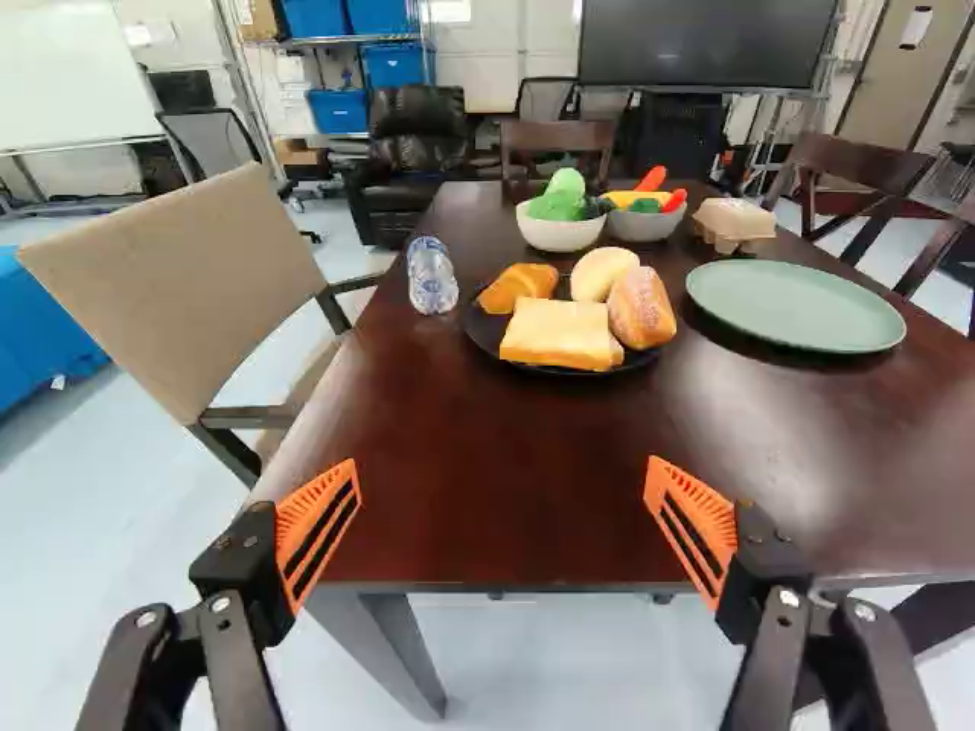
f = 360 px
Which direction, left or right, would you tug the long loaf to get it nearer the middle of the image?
left
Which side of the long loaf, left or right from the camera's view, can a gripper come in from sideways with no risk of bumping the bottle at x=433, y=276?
right
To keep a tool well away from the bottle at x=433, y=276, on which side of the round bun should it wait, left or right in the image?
right
